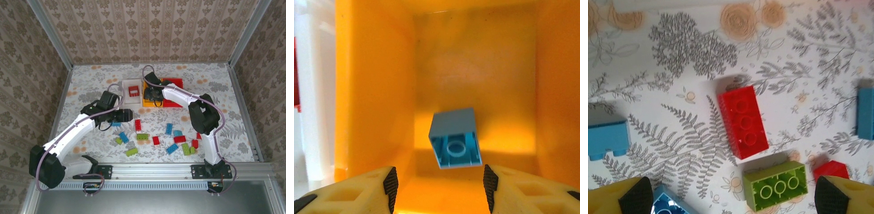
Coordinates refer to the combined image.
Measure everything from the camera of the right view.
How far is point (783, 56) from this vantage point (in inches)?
10.01

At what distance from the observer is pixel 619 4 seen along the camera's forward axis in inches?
6.44

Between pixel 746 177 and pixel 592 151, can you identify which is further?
pixel 746 177

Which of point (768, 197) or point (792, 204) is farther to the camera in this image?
point (792, 204)

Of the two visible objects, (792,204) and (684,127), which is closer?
(684,127)

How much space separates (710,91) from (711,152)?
6.0 cm

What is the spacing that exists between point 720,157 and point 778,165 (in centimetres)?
6.6

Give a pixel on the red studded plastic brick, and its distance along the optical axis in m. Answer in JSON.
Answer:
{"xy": [742, 121], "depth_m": 0.216}

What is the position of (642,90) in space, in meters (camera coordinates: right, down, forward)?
(-0.079, -0.014, 0.203)

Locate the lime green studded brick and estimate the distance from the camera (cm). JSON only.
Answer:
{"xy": [775, 184], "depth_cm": 23.0}

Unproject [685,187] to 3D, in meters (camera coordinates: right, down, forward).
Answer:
(-0.043, 0.076, 0.220)

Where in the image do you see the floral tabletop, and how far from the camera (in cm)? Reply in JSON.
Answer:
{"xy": [686, 50], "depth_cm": 21.6}

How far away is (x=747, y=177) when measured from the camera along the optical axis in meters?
0.232

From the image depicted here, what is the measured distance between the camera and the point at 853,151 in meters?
0.297

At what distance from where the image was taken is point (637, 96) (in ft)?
0.662

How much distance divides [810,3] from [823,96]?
0.360 ft

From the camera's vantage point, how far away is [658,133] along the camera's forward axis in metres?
0.209

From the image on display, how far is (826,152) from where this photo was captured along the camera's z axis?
28.1cm

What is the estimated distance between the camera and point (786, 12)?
0.254 m

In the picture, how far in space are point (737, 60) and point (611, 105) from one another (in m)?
0.125
